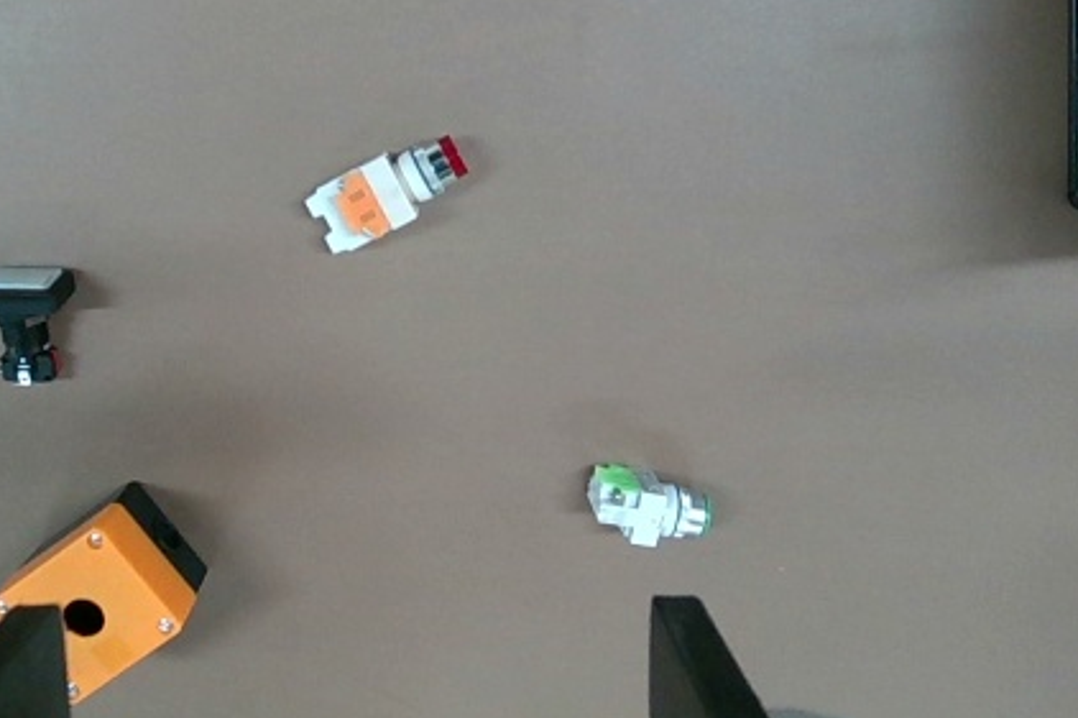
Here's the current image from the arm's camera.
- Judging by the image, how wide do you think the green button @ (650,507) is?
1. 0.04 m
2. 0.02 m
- 1. 0.04 m
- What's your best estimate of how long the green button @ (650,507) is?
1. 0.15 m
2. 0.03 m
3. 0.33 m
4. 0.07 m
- 4. 0.07 m
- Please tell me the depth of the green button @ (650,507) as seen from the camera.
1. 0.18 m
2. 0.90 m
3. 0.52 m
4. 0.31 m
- 3. 0.52 m
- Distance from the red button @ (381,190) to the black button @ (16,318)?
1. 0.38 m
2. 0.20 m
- 2. 0.20 m
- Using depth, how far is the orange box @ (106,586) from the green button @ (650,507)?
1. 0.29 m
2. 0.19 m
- 1. 0.29 m
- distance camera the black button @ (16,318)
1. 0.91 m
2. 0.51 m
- 2. 0.51 m
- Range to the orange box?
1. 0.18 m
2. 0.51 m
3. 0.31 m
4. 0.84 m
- 2. 0.51 m
